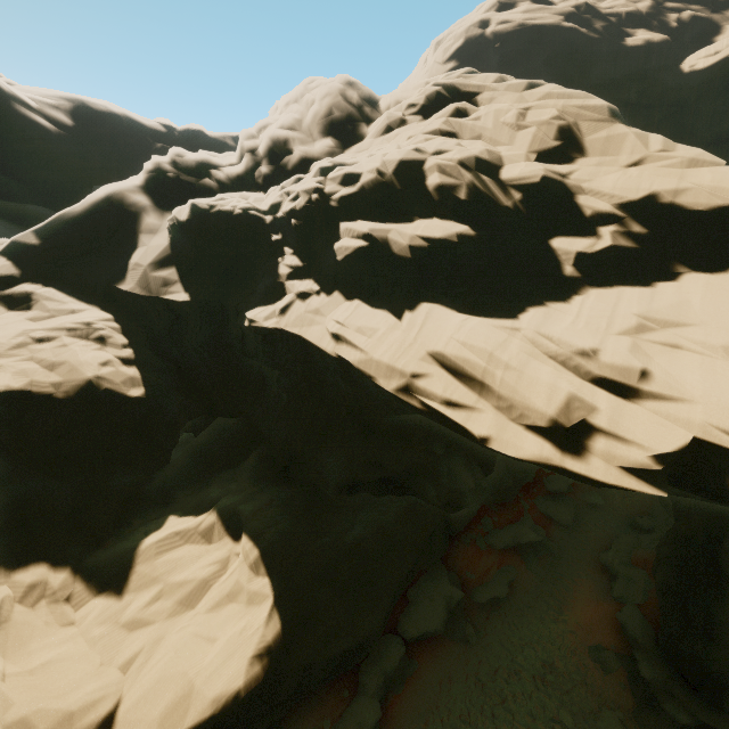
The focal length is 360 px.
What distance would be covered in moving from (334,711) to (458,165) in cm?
2052

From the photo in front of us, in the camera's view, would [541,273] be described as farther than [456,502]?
No

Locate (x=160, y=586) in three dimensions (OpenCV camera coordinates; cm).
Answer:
(-688, 746, 1227)

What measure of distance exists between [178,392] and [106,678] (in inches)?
463

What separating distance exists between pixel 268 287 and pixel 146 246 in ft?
28.5

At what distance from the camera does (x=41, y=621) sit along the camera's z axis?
10680 mm

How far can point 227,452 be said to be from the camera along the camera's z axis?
17.5 metres

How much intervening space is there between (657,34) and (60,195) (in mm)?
75336

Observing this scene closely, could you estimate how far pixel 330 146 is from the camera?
22.1 m

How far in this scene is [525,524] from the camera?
81.9ft

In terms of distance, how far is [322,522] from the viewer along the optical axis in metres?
15.8

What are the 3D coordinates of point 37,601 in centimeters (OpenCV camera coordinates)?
(-988, 716, 1099)

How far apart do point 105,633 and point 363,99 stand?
2919 cm

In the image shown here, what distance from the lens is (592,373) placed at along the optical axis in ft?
28.7

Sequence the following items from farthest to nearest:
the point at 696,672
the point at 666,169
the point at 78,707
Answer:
1. the point at 696,672
2. the point at 666,169
3. the point at 78,707

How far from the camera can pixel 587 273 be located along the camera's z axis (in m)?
11.5

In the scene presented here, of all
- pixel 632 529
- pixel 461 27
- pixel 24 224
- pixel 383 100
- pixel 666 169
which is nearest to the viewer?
pixel 666 169

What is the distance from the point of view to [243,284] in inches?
736

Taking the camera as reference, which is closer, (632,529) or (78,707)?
(78,707)

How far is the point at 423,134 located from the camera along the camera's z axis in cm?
1720

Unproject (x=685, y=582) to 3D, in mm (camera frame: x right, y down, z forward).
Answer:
(14185, 9650, 16125)

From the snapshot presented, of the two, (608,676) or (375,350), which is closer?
(375,350)

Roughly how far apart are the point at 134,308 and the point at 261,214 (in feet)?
27.8
